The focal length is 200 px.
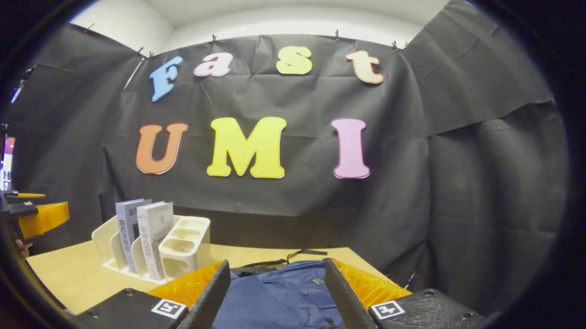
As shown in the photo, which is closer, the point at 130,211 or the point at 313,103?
the point at 130,211

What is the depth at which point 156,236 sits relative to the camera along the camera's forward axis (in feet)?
1.240

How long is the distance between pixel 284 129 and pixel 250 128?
16.2 centimetres

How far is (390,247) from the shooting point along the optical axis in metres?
0.740

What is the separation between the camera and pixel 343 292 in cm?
8.8

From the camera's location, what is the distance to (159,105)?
861 mm

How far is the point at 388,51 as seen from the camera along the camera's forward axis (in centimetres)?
95.3

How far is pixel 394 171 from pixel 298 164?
0.466 m

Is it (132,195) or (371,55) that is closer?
(132,195)

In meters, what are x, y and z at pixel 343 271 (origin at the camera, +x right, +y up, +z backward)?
(0.038, -0.086, -0.115)

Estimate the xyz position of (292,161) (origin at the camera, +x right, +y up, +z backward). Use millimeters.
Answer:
(-2, 17, -855)

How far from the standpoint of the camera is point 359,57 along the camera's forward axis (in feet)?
3.171

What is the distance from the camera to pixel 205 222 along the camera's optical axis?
0.549m

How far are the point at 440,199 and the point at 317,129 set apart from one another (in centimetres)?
68.4

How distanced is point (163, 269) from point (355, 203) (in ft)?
2.657

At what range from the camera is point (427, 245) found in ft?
2.168

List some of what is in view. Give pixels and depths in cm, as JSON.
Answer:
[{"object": "schoolbag", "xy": [279, 302], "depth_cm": 32.7}, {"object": "bookshelf", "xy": [199, 257], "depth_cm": 39.8}]

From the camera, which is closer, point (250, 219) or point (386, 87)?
point (250, 219)
